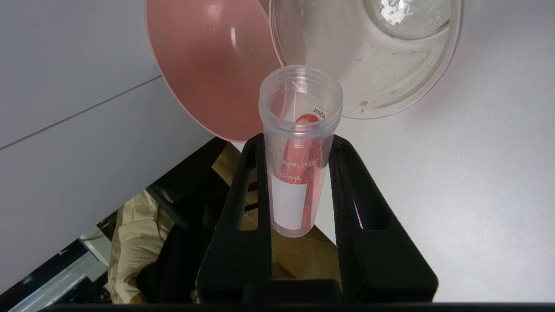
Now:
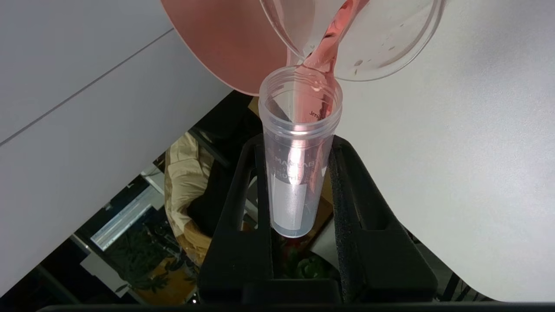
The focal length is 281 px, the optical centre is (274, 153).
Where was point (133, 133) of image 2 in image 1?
[89, 184]
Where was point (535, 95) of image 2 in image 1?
[495, 151]
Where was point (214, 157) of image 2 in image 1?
[173, 219]
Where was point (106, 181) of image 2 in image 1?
[44, 239]
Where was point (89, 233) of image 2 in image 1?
out of view
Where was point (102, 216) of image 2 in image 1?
[17, 293]
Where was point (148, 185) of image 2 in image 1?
[86, 252]
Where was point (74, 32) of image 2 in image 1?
[53, 70]
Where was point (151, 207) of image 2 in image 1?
[86, 278]
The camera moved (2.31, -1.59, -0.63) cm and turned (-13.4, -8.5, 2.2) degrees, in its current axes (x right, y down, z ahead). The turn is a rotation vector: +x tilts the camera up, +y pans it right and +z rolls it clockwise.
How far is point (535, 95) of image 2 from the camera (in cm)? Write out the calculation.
Match in image 1: (495, 151)
Lens distortion: small
Without the rotation = (495, 151) rotated by (13.4, 8.5, -2.2) degrees = (581, 67)
Disparity in x = 581 - 535 = 46 px
Pixels from centre = 581 - 274 = 307 px
Depth = (focal length * move right - pixels from centre * move ahead) / disparity = (281 * 2.31 - 307 * (-0.63)) / 46 = (649.11 - (-193.41)) / 46 = 842.52 / 46 = 18.3 cm
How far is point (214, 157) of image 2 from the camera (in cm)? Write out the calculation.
Match in image 1: (173, 219)
Lens distortion: small
Without the rotation = (173, 219) rotated by (13.4, 8.5, -2.2) degrees = (221, 154)
Disparity in x = 221 - 214 = 7 px, too small to triangulate
Depth ~ 106.5 cm
